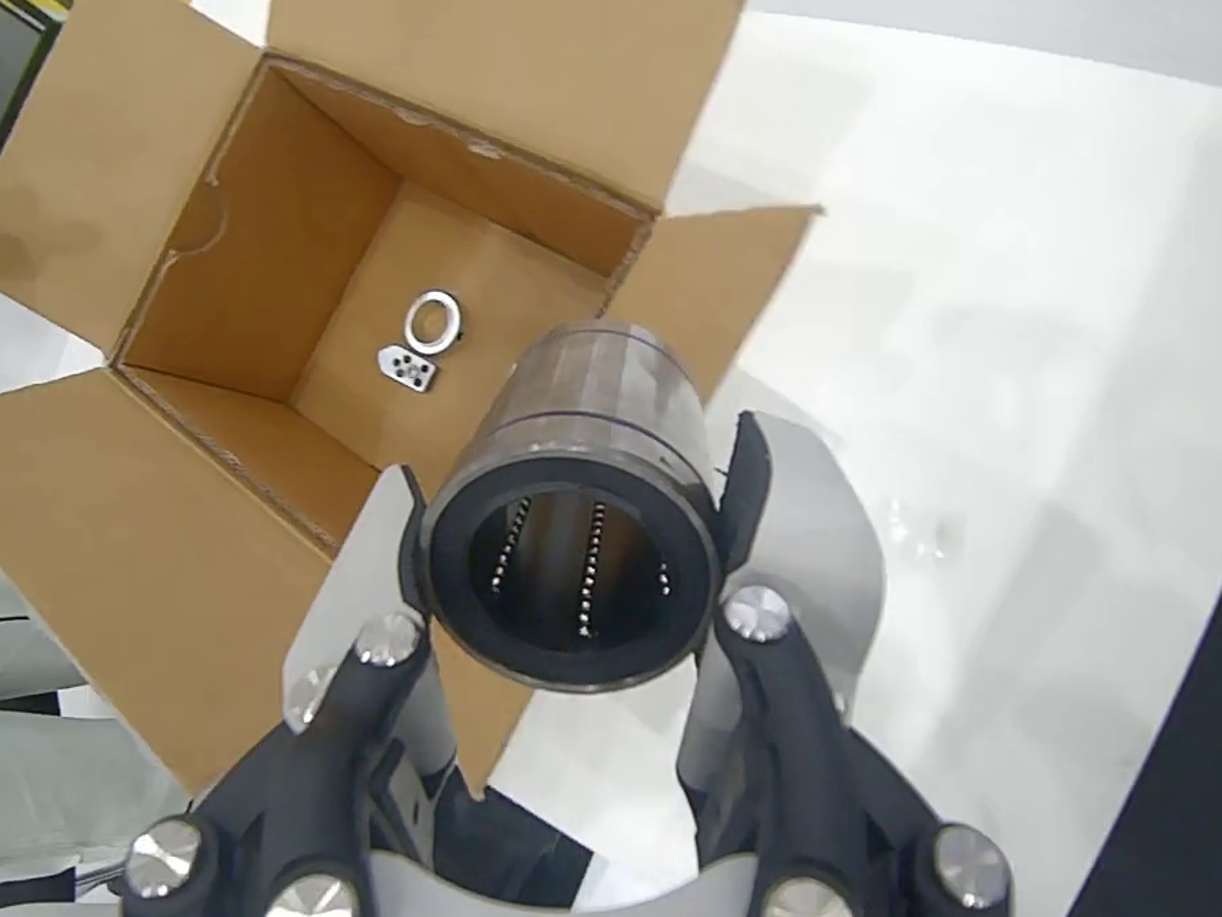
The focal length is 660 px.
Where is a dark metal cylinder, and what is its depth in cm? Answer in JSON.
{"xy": [571, 564], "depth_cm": 11.7}
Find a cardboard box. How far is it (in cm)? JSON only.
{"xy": [474, 96], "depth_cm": 33.7}
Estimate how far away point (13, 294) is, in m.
0.424
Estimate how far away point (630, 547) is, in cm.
11.4
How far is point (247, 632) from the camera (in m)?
0.305
